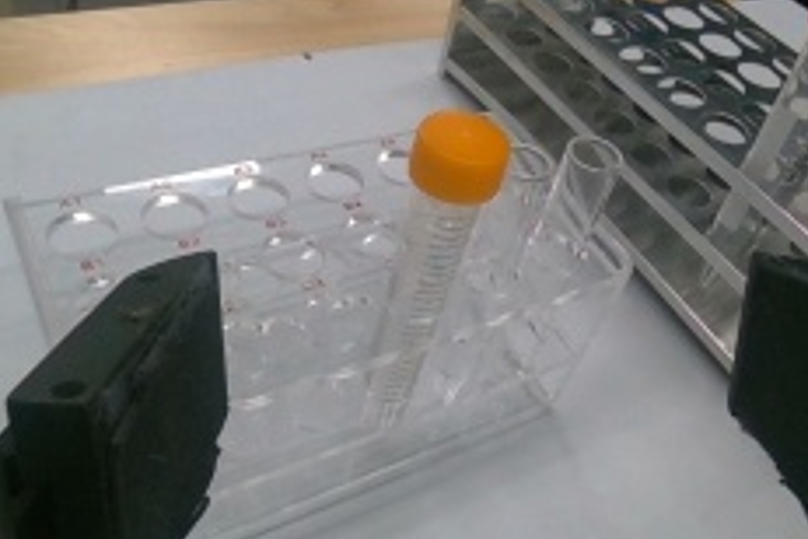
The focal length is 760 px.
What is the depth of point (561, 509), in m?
0.24
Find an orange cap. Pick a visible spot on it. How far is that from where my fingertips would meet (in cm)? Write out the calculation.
Where the fingertips would meet: at (471, 333), depth ≈ 11.2 cm
Orange cap: at (459, 141), depth ≈ 16.0 cm
Ahead = object depth - fingertip depth = 16.0 - 11.2 = 4.8 cm
Right of the fingertips ≈ 0.2 cm
Down from the fingertips ≈ -3.8 cm
Straight-line distance = √(ahead² + right² + down²) = √(4.8² + 0.2² + (-3.8)²) = 6.1 cm
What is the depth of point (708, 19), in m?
0.34
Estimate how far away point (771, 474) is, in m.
0.27
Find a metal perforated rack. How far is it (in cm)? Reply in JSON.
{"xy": [599, 47], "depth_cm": 30.5}
